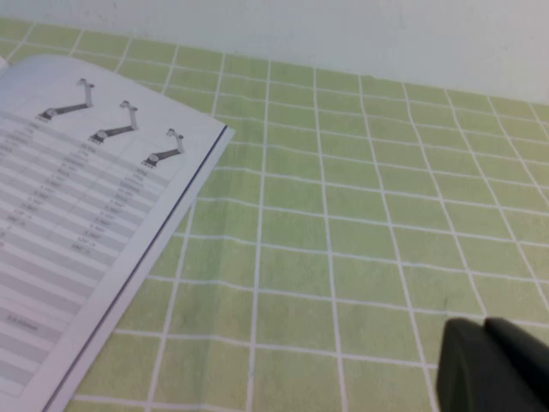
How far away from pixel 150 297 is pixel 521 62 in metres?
0.47

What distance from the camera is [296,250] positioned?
0.34 m

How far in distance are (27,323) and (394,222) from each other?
0.823 feet

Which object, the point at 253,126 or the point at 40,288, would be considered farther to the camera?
the point at 253,126

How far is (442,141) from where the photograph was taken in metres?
0.49

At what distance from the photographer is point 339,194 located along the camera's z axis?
399mm

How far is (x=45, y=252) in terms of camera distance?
0.973 ft

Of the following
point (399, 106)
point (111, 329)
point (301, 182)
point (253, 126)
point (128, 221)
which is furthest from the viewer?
point (399, 106)

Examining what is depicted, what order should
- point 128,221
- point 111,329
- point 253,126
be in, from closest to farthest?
point 111,329 < point 128,221 < point 253,126

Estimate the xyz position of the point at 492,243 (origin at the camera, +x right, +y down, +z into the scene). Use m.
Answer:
(0.164, 0.017, 0.382)

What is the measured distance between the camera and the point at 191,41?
1.810 feet

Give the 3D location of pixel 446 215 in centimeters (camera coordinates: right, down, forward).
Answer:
(13.6, -0.4, 40.0)

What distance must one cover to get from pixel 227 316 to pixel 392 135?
269 mm

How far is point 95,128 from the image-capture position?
1.275ft

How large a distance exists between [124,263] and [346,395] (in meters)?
0.15

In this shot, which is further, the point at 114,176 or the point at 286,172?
the point at 286,172

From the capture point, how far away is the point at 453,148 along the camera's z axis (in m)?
0.48

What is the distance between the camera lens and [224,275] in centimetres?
31.5

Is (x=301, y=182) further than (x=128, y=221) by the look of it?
Yes

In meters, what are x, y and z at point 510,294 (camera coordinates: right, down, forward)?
(0.159, 0.049, 0.344)

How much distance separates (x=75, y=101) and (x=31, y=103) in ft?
0.10

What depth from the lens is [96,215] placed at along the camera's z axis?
328 mm

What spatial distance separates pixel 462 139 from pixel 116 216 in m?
0.34
